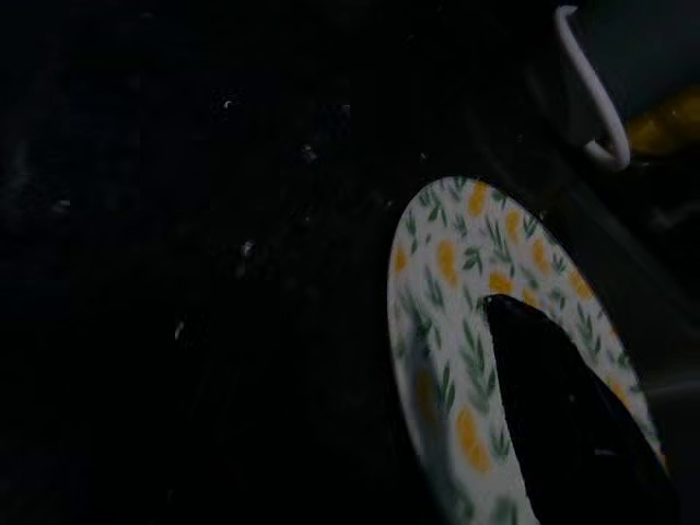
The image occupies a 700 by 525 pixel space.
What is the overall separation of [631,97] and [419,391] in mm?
347

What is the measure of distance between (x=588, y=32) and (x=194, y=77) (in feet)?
1.16

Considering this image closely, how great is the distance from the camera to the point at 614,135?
380 millimetres

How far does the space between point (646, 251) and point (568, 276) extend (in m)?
0.29

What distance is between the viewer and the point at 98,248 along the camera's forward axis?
100 mm

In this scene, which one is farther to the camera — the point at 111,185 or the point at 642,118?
the point at 642,118

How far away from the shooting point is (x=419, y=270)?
17.3 centimetres

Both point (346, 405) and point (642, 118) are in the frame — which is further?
point (642, 118)

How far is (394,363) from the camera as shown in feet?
0.45

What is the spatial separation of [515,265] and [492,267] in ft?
0.08

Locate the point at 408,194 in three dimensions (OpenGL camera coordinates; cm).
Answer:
(2.5, 2.9, -19.7)

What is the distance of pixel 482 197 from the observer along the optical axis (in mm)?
238

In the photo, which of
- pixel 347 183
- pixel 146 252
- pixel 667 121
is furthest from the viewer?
pixel 667 121

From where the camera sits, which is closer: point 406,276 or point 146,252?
point 146,252

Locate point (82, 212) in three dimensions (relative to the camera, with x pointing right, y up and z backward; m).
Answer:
(-0.061, 0.011, -0.101)

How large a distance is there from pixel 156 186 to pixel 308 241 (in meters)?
0.05

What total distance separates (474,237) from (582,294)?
0.343 feet

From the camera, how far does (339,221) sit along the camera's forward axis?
157mm

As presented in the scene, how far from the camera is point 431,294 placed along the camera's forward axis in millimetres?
173

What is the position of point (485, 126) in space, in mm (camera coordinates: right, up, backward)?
(87, 87, -291)

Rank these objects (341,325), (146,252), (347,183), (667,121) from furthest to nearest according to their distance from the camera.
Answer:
(667,121) > (347,183) > (341,325) > (146,252)

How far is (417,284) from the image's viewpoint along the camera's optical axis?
168 millimetres

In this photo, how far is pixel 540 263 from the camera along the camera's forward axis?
0.26 m
